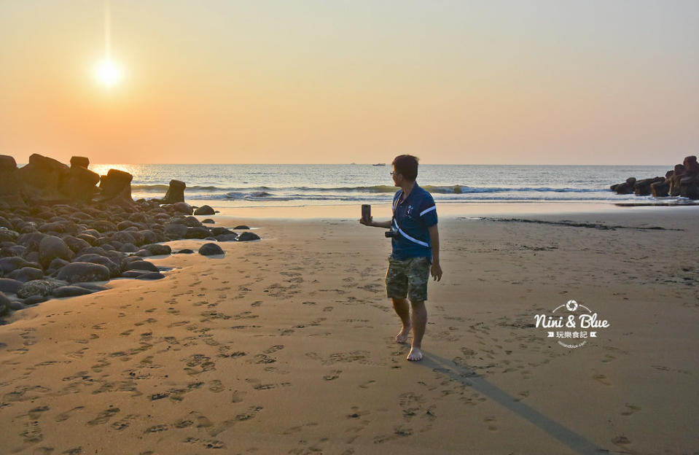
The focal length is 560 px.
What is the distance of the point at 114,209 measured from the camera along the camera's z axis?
19.9 meters

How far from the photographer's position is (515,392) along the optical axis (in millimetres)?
3965

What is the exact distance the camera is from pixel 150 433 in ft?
11.0

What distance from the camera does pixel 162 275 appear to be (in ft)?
27.3

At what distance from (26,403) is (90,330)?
69.6 inches

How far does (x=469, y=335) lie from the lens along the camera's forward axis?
5.31 m

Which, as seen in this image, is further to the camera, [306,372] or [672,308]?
[672,308]

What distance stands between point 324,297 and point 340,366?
239 cm

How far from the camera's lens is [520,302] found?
6.57m

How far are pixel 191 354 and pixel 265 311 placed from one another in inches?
58.5

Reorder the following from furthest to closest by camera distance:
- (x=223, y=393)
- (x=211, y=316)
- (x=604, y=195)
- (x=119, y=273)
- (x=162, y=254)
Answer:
(x=604, y=195) > (x=162, y=254) > (x=119, y=273) > (x=211, y=316) > (x=223, y=393)

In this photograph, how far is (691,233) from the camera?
13.9 meters

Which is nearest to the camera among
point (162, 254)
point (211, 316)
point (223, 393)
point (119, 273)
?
point (223, 393)

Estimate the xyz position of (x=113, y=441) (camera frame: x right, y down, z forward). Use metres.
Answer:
(-1.39, 1.26, 3.27)

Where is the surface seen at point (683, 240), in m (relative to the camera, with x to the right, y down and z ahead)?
(7.49, 0.29, 12.49)

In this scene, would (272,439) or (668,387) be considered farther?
(668,387)

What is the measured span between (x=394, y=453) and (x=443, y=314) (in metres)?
3.10

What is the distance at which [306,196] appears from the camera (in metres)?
37.3

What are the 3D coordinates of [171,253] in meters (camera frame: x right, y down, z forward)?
(-3.49, 0.51, 10.92)

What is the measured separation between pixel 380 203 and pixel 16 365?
25898 millimetres

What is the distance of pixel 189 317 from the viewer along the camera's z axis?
5.97 metres

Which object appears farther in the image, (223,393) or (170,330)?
(170,330)

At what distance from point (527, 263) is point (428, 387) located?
5823mm
